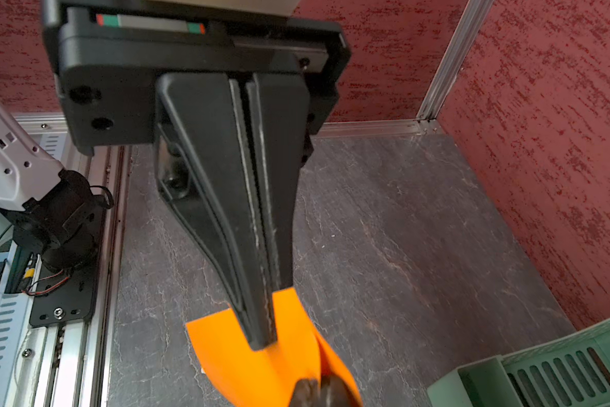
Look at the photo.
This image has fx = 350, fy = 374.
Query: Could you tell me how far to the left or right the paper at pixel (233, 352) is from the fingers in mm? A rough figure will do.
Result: left 31 millimetres
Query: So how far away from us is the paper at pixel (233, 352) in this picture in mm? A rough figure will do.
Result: 127 millimetres
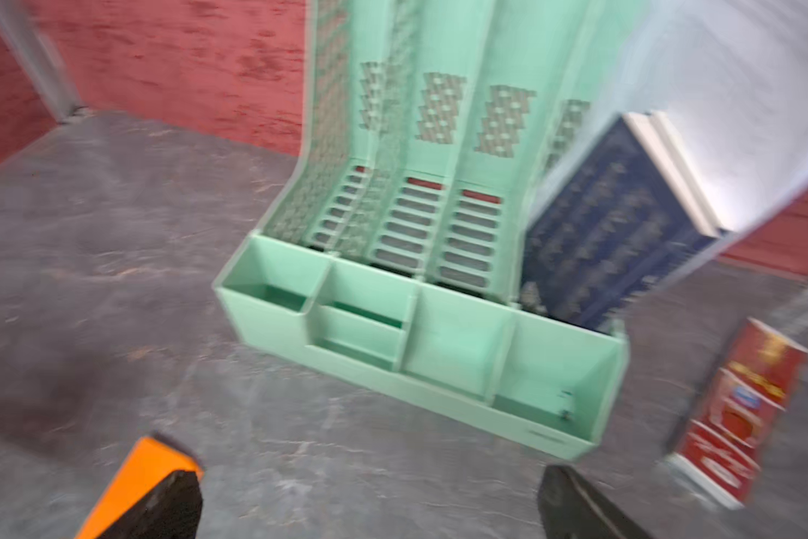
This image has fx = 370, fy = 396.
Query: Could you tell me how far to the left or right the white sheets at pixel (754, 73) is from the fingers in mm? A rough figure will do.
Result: right 231 millimetres
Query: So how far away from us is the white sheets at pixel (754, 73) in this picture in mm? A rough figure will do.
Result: 219 millimetres
